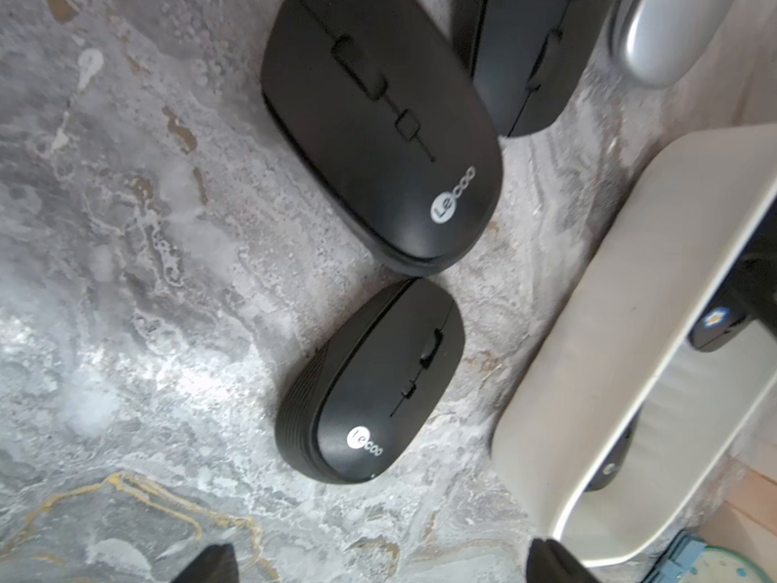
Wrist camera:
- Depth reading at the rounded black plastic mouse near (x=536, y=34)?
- roughly 12.7 centimetres
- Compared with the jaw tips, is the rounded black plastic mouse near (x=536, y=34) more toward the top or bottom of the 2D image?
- top
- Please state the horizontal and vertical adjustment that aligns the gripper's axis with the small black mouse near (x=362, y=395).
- 0.7 centimetres left, 0.3 centimetres up
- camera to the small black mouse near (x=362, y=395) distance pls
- roughly 14.8 centimetres
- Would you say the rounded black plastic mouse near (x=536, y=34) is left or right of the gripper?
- right
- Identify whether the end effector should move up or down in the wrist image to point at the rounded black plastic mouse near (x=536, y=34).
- up
